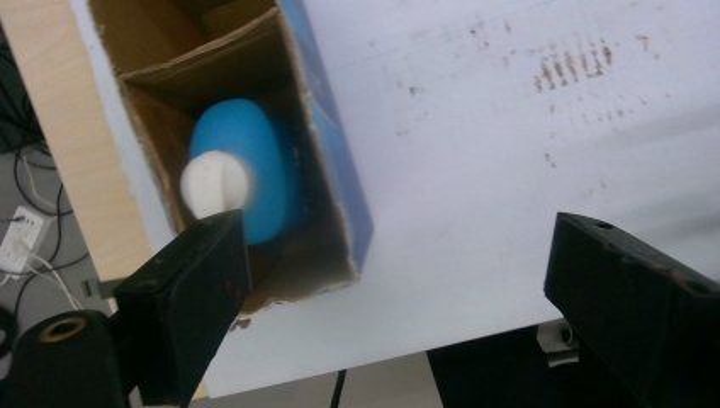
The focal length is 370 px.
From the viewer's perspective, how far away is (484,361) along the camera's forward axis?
49.8cm

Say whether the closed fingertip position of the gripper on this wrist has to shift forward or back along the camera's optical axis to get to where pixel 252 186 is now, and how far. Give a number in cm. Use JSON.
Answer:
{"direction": "forward", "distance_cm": 6.7}

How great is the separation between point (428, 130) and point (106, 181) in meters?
0.348

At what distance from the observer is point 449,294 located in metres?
0.384

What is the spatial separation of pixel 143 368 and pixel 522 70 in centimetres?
36.7

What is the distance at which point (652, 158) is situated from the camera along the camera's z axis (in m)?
0.350

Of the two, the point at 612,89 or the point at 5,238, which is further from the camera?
the point at 5,238

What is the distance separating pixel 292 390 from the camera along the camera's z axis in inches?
44.67

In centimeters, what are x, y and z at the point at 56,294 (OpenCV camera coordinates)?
(-91.7, 27.1, 110.5)

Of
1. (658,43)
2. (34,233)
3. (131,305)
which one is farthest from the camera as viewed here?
(34,233)

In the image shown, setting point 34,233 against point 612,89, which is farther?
point 34,233

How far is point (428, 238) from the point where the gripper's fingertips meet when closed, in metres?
0.270

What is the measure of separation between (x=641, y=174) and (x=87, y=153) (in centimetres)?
56.8

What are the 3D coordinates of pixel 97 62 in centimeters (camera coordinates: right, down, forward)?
(-26.3, -14.3, 36.5)

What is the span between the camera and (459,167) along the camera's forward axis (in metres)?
0.362

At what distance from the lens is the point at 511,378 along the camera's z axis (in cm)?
49.1

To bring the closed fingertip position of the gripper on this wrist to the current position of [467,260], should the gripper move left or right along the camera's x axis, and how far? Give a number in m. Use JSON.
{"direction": "right", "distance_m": 0.100}

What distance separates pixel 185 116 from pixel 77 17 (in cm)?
22.6

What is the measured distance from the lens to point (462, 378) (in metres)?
0.500

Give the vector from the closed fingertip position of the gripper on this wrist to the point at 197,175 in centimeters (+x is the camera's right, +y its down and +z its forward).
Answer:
(-8.2, -2.0, 4.9)

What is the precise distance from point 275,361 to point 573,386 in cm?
42.1

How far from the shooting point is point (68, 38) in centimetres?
36.5

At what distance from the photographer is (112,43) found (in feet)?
0.614

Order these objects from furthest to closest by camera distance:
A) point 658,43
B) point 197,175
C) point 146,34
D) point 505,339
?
point 505,339
point 658,43
point 146,34
point 197,175

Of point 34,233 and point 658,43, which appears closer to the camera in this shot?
point 658,43

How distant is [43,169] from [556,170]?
1.313 m

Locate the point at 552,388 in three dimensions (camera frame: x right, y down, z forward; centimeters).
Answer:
(26.3, 25.1, 50.0)
